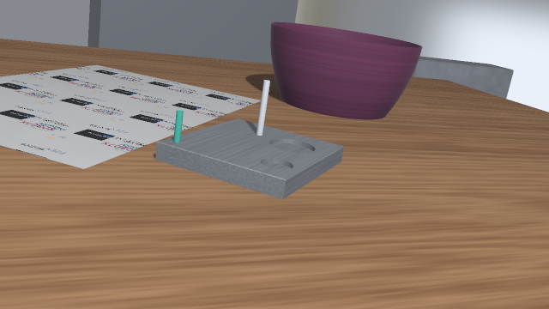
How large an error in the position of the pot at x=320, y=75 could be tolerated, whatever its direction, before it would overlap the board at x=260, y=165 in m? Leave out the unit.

0.133

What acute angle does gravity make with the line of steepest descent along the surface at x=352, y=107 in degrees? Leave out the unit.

24

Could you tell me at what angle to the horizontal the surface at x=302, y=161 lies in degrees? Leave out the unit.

0

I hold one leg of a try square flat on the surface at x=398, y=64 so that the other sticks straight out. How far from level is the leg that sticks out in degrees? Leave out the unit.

8

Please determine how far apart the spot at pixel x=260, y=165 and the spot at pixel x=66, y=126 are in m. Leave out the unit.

0.156

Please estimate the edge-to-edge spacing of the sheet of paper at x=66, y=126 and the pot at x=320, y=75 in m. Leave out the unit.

0.024

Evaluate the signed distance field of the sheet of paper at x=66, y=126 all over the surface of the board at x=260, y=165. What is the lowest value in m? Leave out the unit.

0.021

